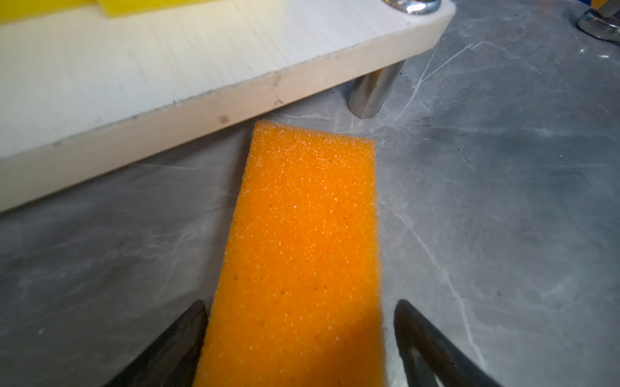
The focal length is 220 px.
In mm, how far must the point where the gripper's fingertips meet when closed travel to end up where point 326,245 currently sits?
30

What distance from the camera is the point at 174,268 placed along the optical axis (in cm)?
10.6

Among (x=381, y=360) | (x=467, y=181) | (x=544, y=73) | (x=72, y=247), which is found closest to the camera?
(x=381, y=360)

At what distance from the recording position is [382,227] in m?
0.12

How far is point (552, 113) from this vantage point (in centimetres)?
18.1

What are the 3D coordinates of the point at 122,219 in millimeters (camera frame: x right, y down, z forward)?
(-93, 15, 113)

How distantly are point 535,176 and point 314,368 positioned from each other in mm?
189

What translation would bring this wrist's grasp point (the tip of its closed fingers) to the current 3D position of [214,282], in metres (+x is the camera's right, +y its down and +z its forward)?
(-0.042, -0.009, 0.011)

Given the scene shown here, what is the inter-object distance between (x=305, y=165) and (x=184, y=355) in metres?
0.09

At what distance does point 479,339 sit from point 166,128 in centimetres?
16.1

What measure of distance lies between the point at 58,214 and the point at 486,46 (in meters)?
0.35

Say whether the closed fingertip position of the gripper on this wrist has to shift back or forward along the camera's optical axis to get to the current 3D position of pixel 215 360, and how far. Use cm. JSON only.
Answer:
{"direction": "back", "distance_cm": 1.7}

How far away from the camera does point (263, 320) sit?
8.3 centimetres

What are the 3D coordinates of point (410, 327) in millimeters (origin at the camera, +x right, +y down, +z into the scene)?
(43, 51, 86)

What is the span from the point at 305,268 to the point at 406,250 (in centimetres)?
6.4

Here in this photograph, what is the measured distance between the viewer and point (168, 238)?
0.11m

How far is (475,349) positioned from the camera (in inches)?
4.12

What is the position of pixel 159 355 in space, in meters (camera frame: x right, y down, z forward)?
(-0.042, 0.045, 0.063)

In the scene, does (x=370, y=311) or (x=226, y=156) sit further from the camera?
(x=226, y=156)

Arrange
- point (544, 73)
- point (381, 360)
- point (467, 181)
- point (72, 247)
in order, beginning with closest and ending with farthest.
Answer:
point (381, 360)
point (72, 247)
point (467, 181)
point (544, 73)

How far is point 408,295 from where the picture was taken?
11.1cm

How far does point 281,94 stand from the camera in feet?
0.27

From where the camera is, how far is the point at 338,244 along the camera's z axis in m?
0.10

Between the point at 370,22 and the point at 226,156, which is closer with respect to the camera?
the point at 370,22

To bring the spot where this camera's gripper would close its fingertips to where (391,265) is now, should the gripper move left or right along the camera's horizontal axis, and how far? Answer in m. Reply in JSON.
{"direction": "right", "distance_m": 0.049}

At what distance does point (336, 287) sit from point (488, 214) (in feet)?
0.38
